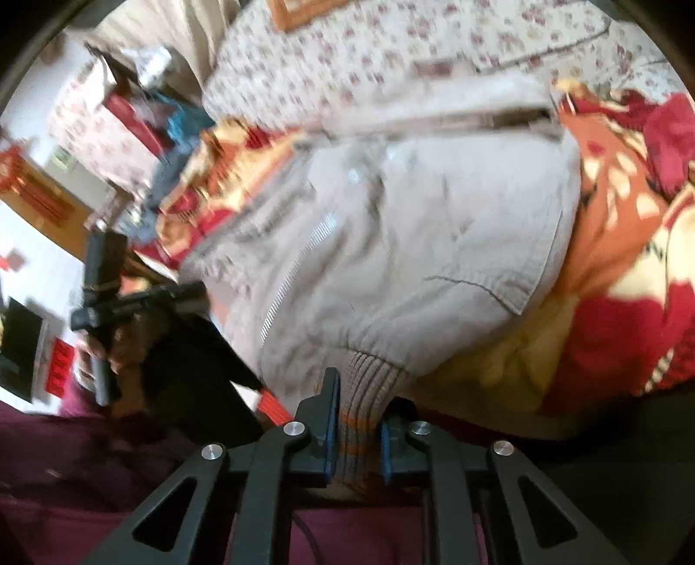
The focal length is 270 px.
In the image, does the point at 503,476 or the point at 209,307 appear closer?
the point at 503,476

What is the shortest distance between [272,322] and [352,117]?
331 mm

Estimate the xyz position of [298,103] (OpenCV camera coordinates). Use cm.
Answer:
(-14.0, -56.4, 57.3)

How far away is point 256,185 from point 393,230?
379mm

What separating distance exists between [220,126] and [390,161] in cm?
75.4

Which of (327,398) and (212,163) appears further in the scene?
(212,163)

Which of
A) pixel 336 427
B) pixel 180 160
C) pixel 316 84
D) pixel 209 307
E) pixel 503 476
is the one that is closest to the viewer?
pixel 503 476

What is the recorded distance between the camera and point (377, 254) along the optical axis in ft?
0.668

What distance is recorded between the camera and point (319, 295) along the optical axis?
207 millimetres

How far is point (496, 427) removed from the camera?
0.132m

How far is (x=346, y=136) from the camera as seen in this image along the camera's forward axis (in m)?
0.333

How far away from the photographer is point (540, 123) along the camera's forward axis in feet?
0.576

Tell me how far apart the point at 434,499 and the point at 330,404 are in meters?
0.051

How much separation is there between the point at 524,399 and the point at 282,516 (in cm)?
14.5

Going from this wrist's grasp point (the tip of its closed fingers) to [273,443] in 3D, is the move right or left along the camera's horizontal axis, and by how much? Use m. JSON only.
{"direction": "left", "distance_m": 0.023}

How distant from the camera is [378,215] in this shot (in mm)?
218

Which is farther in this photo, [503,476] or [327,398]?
[327,398]

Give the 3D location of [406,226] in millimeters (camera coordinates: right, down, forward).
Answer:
(45, -64, 204)

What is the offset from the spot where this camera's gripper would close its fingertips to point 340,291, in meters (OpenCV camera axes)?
(-0.008, -0.049, 0.073)

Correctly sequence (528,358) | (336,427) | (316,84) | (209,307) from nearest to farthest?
(336,427) < (528,358) < (209,307) < (316,84)

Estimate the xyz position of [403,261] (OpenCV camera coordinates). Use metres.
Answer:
(0.040, -0.034, 0.193)

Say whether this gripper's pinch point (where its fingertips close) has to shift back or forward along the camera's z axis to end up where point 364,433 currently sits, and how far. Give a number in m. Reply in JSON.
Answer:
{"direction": "back", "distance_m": 0.044}

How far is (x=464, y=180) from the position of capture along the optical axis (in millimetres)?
202

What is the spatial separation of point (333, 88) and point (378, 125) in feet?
1.192

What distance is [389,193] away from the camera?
0.226 m

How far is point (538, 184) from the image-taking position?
154mm

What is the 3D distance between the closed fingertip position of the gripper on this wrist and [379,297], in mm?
77
